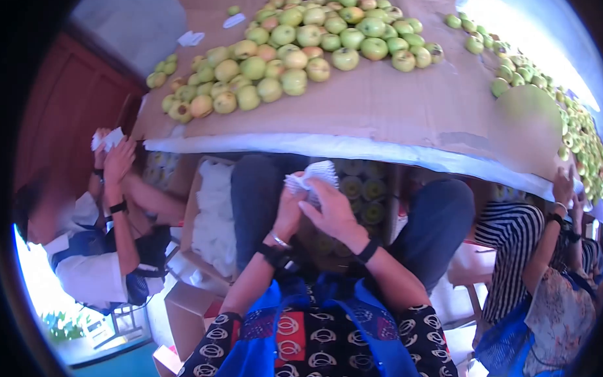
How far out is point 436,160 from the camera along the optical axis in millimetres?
359

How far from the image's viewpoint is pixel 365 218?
667mm

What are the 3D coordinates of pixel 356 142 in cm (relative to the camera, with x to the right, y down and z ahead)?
(11.7, -9.8, 40.8)

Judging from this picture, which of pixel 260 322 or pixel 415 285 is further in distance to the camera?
pixel 415 285

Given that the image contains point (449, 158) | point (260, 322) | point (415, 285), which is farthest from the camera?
point (449, 158)

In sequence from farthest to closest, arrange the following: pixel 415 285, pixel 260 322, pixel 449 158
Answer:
pixel 449 158 → pixel 415 285 → pixel 260 322

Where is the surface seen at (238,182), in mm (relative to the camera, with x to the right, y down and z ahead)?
(-134, -13, 411)

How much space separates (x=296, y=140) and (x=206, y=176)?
1.410ft

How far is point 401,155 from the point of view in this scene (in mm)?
382

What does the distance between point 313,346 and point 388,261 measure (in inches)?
7.93

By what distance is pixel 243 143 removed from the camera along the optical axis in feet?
1.546

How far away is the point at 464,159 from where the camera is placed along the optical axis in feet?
1.112

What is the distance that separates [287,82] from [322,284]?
0.432m

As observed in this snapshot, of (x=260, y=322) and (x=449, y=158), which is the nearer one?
(x=260, y=322)

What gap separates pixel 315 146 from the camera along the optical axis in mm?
436

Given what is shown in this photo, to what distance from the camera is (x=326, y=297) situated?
12.85 inches

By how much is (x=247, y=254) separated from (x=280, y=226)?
0.098 m

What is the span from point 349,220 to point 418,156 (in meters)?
0.203

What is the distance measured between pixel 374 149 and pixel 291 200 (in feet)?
0.668

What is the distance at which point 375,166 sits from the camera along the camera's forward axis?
0.689 metres

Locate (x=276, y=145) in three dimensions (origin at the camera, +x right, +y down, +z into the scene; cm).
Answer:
(-5.8, -9.9, 45.6)

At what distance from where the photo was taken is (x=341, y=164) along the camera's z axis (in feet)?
2.356
